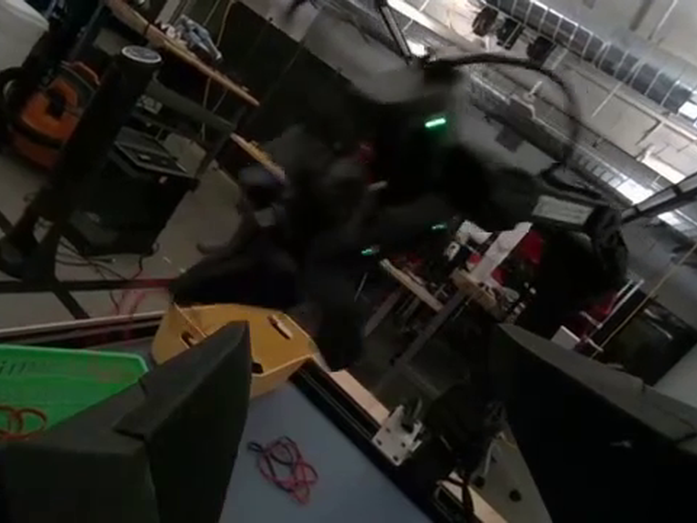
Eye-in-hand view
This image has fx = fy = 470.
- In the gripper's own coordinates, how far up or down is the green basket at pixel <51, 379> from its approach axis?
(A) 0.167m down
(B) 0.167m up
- A
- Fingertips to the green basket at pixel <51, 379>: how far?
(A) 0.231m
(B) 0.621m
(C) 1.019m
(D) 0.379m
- D
